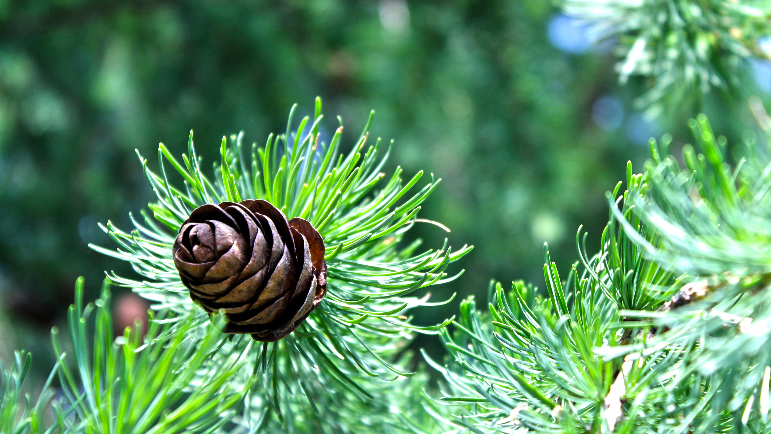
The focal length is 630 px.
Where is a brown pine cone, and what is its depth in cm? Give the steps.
Location: (252, 266)
Edge pixels: (181, 228), (318, 302)
Size in pixels = sqrt((318 - 181)**2 + (302 - 228)**2) = 156 px
True size ~ 2.9 cm
Depth = focal length * true size / size in pixels = 630 * 2.9 / 156 = 11.7 cm
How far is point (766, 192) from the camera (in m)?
0.10
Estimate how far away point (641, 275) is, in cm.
11.3
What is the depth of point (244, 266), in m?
0.12
